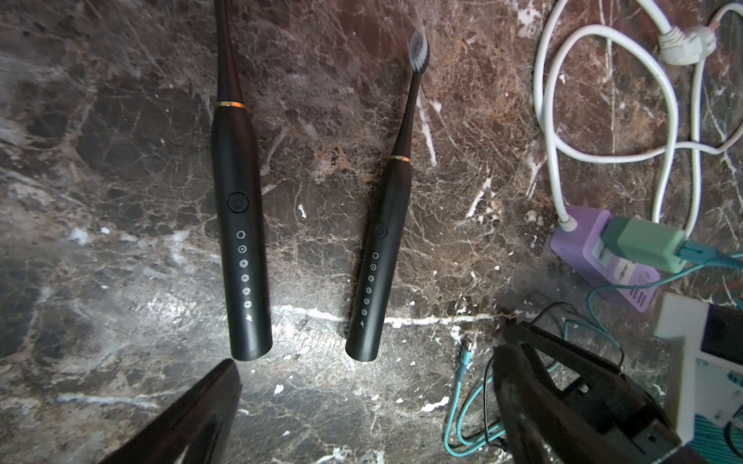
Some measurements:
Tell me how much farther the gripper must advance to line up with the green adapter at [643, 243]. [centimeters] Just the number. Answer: 12.8
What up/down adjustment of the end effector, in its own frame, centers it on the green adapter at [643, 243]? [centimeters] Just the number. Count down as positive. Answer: 2.4
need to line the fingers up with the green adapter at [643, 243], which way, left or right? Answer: right
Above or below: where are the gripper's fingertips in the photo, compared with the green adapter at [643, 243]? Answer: below
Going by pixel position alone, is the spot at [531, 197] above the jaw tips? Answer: yes
